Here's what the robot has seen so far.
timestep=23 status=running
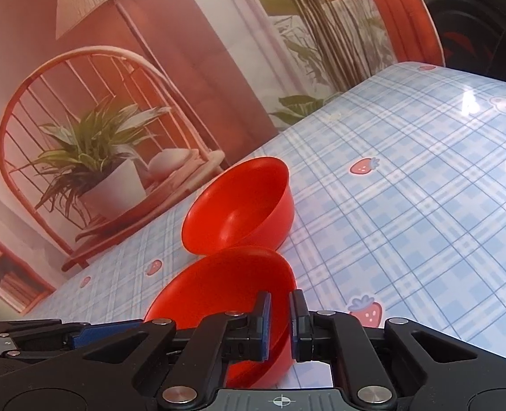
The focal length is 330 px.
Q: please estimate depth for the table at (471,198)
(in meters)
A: around 0.214 m
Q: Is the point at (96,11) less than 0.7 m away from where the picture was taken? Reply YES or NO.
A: YES
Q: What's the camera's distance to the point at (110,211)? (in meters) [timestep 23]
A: around 0.636 m
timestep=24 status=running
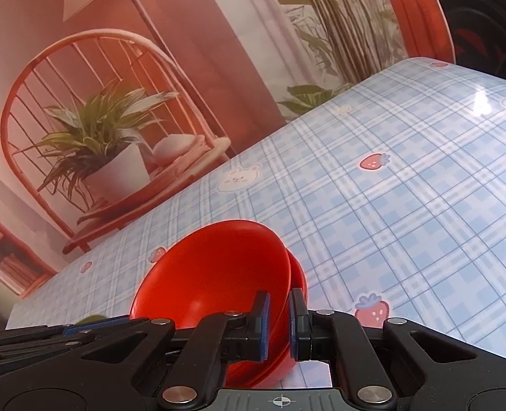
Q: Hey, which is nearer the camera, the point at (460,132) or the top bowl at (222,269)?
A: the top bowl at (222,269)
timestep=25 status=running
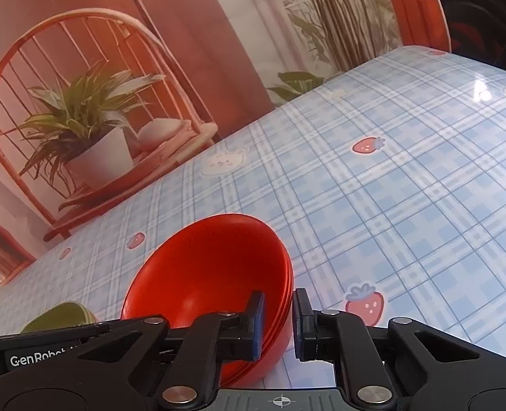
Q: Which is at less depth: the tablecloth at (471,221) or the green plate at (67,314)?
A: the tablecloth
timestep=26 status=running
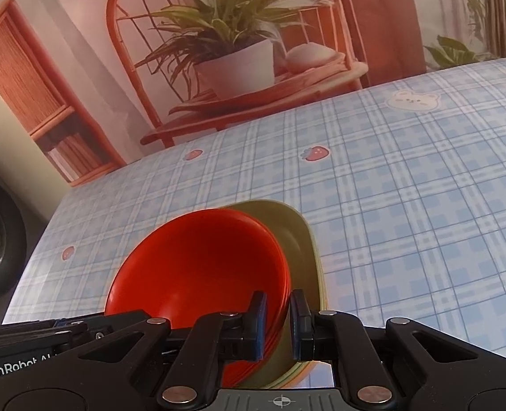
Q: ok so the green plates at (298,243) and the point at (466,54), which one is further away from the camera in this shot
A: the point at (466,54)
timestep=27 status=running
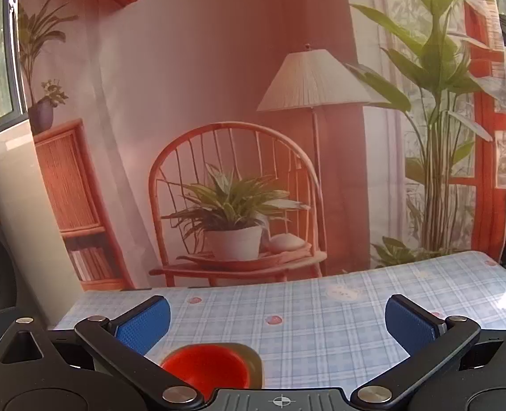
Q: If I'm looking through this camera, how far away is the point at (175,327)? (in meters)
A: around 0.564 m
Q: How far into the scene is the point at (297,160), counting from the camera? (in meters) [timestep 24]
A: around 0.374 m
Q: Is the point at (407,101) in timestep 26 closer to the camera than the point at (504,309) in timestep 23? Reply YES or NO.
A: NO
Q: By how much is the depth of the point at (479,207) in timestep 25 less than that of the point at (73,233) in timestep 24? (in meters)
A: 0.487 m
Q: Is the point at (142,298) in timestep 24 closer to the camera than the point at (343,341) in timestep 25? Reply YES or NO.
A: NO
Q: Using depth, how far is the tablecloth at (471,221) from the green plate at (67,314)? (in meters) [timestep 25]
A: around 0.341 m
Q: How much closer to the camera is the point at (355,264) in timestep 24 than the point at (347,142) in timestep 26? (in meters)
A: 0.094 m
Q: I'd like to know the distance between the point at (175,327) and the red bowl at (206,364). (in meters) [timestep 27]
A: around 0.196 m
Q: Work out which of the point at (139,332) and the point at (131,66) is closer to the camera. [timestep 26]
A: the point at (139,332)
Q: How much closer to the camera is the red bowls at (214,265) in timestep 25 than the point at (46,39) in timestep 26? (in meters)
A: 0.280 m
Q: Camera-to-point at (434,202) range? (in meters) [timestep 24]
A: around 0.234 m
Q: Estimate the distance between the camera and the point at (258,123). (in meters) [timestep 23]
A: around 0.616 m
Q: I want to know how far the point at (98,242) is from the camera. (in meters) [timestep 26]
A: around 0.392 m
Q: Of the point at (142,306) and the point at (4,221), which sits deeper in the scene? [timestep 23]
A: the point at (4,221)
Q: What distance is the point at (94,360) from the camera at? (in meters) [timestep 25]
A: around 0.070 m
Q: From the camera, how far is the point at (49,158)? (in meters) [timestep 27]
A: around 0.770 m
